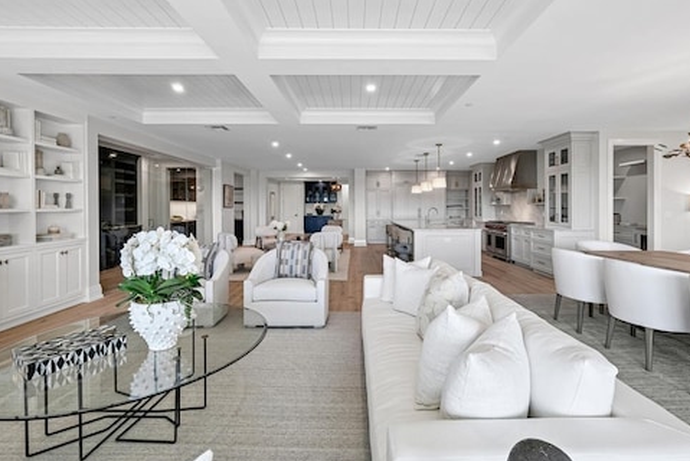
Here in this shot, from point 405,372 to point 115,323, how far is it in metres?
1.97

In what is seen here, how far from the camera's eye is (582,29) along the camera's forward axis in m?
2.46

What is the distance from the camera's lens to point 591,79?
3.48 metres

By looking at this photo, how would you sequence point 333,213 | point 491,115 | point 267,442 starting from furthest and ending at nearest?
point 333,213 > point 491,115 > point 267,442

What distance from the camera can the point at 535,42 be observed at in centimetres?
265

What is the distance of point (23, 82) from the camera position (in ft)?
12.5

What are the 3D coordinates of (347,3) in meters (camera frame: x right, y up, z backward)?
(0.02, 1.56, -2.46)

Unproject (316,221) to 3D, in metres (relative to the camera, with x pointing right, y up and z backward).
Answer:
(-1.08, 0.41, -14.37)

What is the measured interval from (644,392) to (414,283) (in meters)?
1.70

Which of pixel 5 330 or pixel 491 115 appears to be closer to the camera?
pixel 5 330

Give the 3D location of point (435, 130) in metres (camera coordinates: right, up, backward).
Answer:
(1.43, 1.59, -5.74)

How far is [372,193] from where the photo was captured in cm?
1202

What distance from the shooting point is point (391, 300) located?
3.18 metres

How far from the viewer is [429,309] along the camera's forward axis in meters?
2.29

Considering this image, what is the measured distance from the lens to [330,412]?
92.4 inches

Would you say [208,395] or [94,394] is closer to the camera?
[94,394]

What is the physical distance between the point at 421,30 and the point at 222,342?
106 inches

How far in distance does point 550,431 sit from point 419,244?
554cm

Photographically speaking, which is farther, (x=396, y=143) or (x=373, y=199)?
(x=373, y=199)

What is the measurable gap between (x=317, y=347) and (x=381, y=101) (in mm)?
3274

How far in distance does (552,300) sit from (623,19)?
3695 millimetres

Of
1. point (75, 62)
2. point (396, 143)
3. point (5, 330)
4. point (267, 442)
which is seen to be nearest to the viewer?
point (267, 442)

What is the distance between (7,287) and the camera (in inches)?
155
